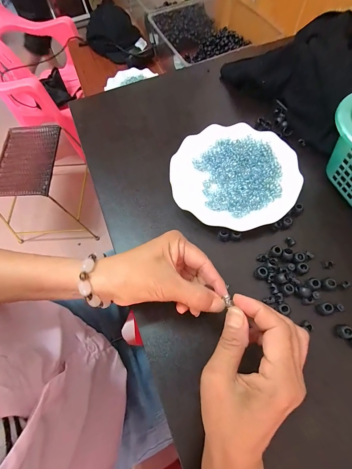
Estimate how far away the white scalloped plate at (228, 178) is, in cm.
34.3
